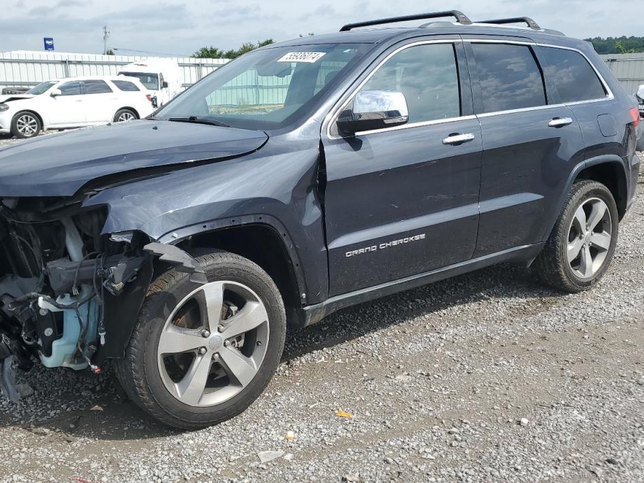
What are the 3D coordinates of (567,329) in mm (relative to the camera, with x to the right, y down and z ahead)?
(1633, 585, 4656)

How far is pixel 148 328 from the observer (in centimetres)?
302

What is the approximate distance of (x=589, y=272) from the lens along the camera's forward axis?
17.5 ft

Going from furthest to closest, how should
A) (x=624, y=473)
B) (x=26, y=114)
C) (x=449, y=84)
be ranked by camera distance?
(x=26, y=114), (x=449, y=84), (x=624, y=473)

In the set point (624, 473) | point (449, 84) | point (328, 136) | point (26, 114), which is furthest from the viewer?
point (26, 114)

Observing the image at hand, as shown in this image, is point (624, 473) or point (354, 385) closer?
point (624, 473)

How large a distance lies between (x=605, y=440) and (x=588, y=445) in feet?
0.32

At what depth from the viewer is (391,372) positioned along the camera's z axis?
3.99 meters

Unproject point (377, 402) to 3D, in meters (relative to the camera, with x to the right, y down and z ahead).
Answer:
(0.29, 0.85, 3.63)

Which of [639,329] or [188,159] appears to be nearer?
[188,159]

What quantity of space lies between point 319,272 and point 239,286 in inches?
21.2

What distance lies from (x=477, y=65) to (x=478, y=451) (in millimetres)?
2462

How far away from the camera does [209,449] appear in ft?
10.4

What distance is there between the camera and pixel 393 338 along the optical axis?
4.47m

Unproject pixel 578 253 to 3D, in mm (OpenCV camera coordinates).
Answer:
(1903, 91, 5217)

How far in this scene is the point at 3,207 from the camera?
3.07 meters

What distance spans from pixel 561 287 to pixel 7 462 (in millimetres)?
3976

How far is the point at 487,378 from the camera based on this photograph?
3923 millimetres

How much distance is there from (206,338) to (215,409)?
1.21 feet

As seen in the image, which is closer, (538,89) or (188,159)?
(188,159)

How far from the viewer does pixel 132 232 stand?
2.93 meters

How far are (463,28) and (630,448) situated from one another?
2.70 m

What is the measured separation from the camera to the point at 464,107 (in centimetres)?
430
